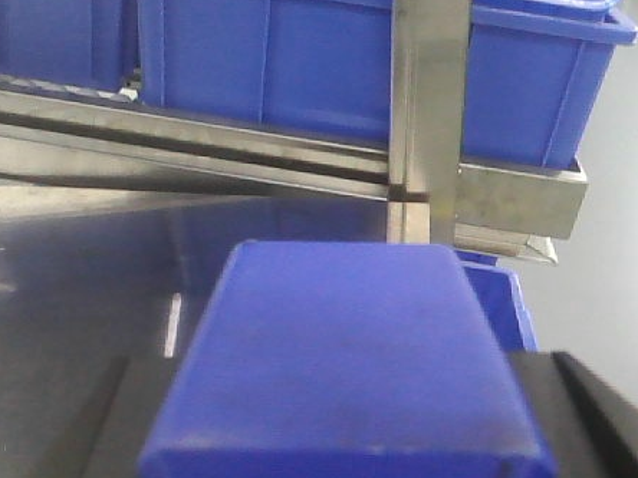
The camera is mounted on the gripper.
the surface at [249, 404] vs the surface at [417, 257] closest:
The surface at [249, 404].
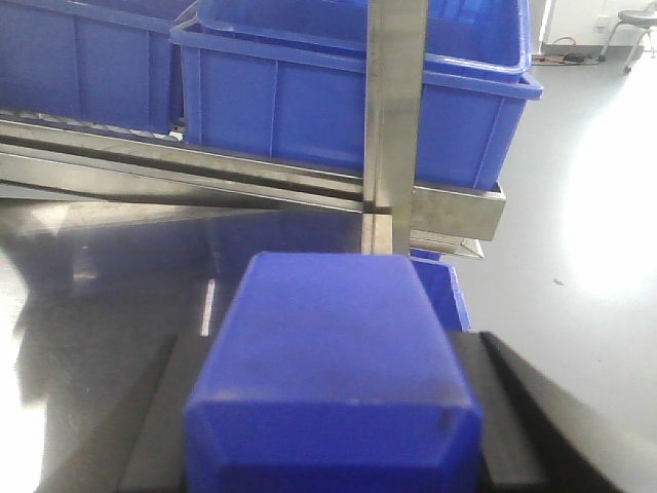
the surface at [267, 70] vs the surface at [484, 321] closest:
The surface at [267, 70].
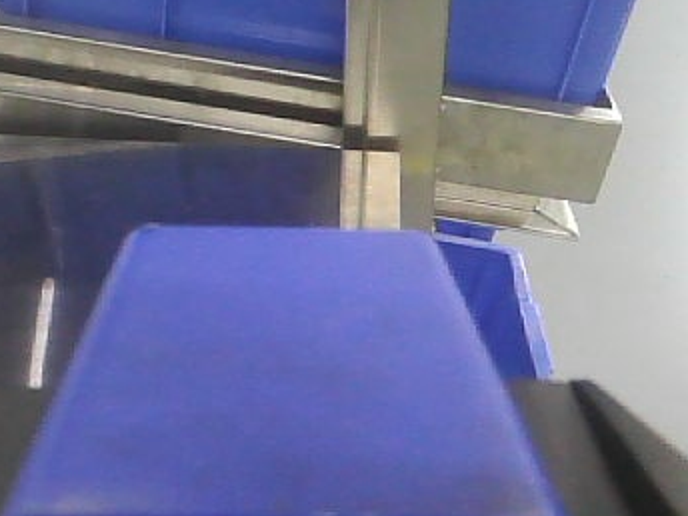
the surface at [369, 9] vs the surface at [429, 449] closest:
The surface at [429, 449].
